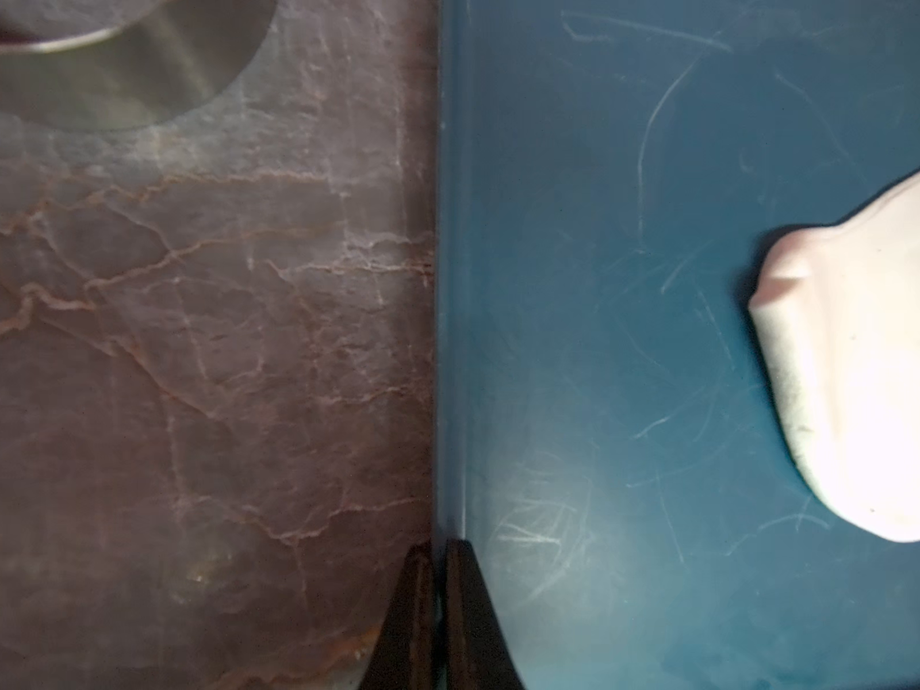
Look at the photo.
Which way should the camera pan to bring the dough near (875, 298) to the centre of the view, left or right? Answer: right
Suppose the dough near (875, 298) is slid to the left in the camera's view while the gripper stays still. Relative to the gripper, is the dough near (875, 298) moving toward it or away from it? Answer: toward it
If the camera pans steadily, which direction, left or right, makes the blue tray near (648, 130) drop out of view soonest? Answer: left
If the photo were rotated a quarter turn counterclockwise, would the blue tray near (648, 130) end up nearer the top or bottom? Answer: top
